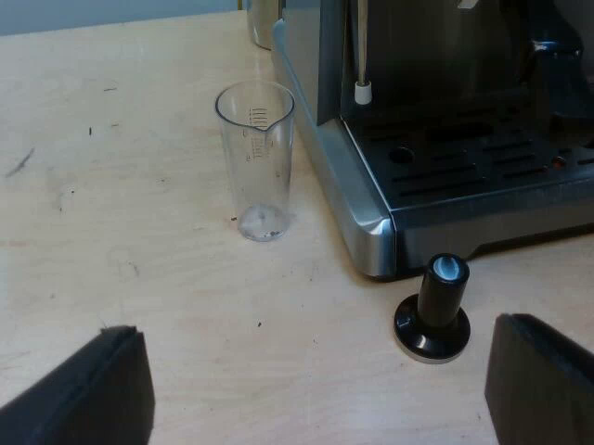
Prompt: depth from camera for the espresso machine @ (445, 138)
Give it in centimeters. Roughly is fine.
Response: I'd say 44 centimeters.

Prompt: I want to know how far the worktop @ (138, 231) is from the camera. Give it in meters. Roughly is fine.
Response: Its depth is about 0.44 meters.

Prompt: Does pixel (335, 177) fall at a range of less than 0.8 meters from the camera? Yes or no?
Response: yes

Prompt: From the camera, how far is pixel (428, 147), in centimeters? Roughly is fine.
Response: The depth is 43 centimeters.

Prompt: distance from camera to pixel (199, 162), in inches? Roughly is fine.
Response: I'd say 19 inches.

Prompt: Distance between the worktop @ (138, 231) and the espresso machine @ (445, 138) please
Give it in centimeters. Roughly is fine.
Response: The distance is about 25 centimeters.

